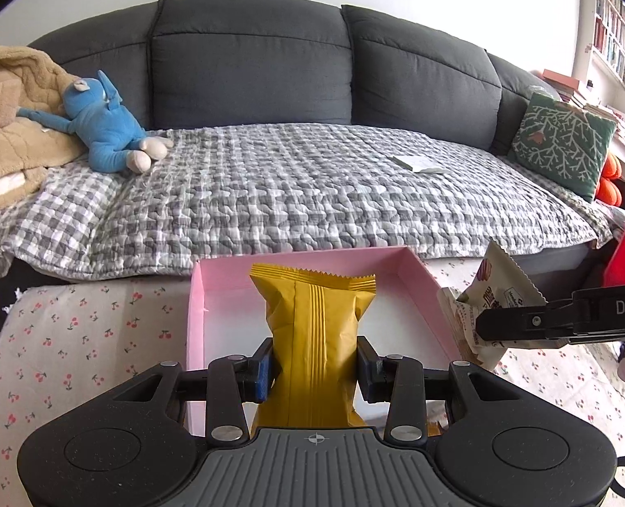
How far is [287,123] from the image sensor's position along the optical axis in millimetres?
743

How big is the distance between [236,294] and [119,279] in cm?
15.6

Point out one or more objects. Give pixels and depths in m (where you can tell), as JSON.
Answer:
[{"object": "blue plush toy", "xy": [106, 127], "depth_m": 0.478}, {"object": "grey checked quilt", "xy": [317, 192], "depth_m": 0.423}, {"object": "dark sofa", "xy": [252, 61], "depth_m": 0.678}, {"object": "small white packet", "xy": [420, 164], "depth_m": 0.541}, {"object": "green cushion", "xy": [563, 143], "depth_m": 0.753}, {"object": "open pink box", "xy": [196, 311]}]

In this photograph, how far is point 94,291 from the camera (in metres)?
0.30

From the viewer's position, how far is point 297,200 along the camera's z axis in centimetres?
40.5

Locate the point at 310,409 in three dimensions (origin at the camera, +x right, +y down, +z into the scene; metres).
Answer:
(-0.001, 0.060, 0.108)

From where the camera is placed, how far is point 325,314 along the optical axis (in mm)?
129

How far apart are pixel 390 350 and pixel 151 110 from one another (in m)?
0.80

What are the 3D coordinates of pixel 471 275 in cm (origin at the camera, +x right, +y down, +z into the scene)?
(23.7, 3.0, 41.3)

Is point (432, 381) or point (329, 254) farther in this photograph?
point (329, 254)

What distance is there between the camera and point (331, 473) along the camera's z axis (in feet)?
0.15

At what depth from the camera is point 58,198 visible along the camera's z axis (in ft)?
1.16

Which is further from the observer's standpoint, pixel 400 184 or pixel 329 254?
pixel 400 184

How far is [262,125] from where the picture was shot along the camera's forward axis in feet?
2.39

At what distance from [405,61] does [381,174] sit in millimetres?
575

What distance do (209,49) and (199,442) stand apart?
857 millimetres

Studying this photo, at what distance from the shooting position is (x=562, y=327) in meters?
0.10
